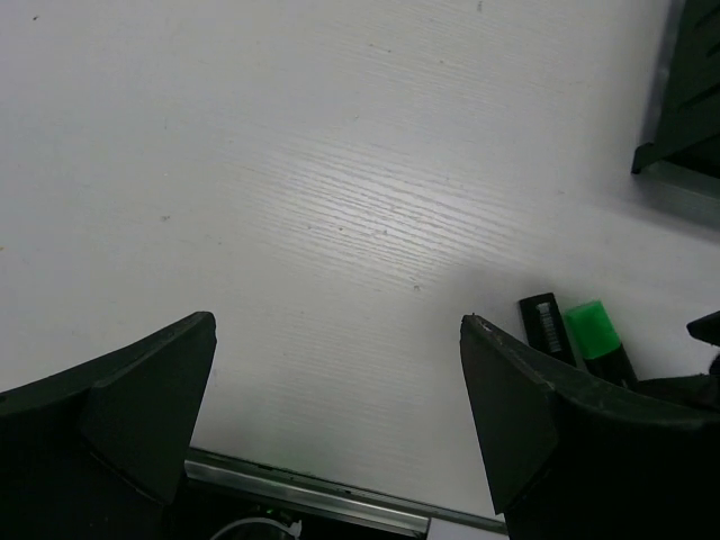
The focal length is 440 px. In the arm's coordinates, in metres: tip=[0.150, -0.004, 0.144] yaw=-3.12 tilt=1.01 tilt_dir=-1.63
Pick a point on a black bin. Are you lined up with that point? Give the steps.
Black bin: at (681, 113)
Going straight down, the gripper lands at: (317, 326)
Gap right in the image ≈ 0.231 m
Gap up in the image ≈ 0.137 m
Image right, in the arm's axes = (cos(yaw), sin(yaw)) = (cos(-3.12), sin(-3.12)) = (-1.000, -0.022)
Image up, in the arm's axes = (-sin(yaw), cos(yaw)) = (0.022, -1.000)
Move = gap right · image right + gap up · image up = 0.231 · (-1.000, -0.022) + 0.137 · (0.022, -1.000) = (-0.228, -0.142) m
Target = tip + move = (0.150, -0.004) + (-0.228, -0.142) = (-0.078, -0.146) m
Length of the move = √((-0.228)² + (-0.142)²) = 0.269 m
Lined up (within 0.02 m)? 0.269 ≥ 0.02, so no
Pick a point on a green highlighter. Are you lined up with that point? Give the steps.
Green highlighter: at (593, 334)
Going straight down, the gripper lands at: (317, 326)
Gap right in the image ≈ 0.178 m
Gap up in the image ≈ -0.006 m
Image right, in the arm's axes = (cos(yaw), sin(yaw)) = (cos(-3.12), sin(-3.12)) = (-1.000, -0.022)
Image up, in the arm's axes = (-sin(yaw), cos(yaw)) = (0.022, -1.000)
Move = gap right · image right + gap up · image up = 0.178 · (-1.000, -0.022) + (-0.006) · (0.022, -1.000) = (-0.178, 0.002) m
Target = tip + move = (0.150, -0.004) + (-0.178, 0.002) = (-0.028, -0.002) m
Length of the move = √((-0.178)² + 0.002²) = 0.178 m
Lined up (within 0.02 m)? 0.178 ≥ 0.02, so no
